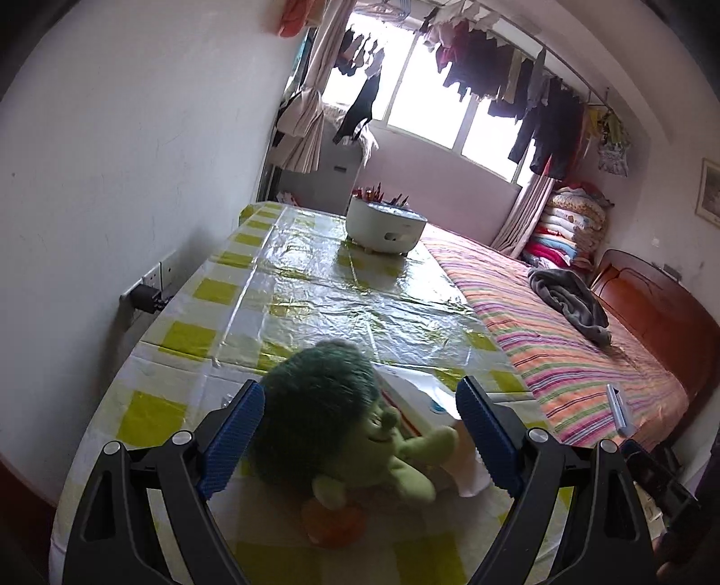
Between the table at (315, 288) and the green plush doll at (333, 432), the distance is 33.4 centimetres.
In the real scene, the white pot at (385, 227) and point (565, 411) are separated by 56.4 centimetres, point to point.
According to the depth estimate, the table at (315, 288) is 45.3 centimetres from the camera.
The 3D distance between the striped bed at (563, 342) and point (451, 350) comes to 44.0 centimetres.
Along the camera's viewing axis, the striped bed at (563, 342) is 59.2 centimetres out.
